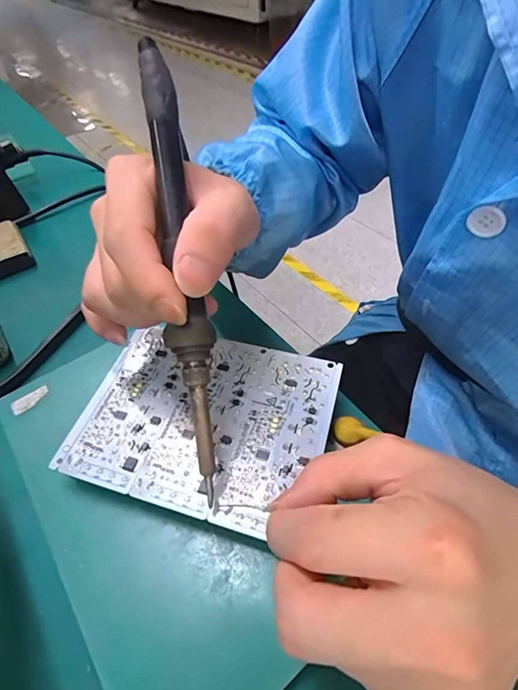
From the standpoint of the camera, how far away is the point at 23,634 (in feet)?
0.581

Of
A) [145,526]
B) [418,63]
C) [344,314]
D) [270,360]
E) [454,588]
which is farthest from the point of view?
[344,314]

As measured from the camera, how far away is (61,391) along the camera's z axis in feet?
0.830

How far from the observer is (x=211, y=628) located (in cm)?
17.0

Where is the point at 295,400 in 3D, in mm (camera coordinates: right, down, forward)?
(20, 31, 218)

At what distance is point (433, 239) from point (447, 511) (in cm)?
21.1

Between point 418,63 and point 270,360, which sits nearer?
point 270,360

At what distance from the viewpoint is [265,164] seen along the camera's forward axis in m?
0.223

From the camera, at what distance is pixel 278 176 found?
0.751 feet

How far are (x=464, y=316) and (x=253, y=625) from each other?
24.1cm

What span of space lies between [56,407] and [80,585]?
11.0 centimetres

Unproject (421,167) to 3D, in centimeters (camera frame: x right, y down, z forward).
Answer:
(13.6, -14.8, 32.2)

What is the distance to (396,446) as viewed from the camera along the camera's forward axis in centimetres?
15.8

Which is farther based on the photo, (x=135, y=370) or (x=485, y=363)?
(x=485, y=363)

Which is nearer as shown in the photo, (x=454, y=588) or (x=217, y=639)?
(x=454, y=588)

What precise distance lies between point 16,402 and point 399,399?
0.336 m

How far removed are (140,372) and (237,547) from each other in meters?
0.114

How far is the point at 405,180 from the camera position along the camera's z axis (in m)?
0.349

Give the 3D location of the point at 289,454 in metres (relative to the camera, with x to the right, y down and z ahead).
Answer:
(0.016, 0.057, 0.199)

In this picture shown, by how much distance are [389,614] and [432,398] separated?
295 millimetres

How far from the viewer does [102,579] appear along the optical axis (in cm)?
17.9

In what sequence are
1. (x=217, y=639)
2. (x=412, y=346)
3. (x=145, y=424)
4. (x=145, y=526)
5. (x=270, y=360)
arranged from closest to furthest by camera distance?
(x=217, y=639)
(x=145, y=526)
(x=145, y=424)
(x=270, y=360)
(x=412, y=346)

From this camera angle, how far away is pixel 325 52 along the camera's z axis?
30.6cm
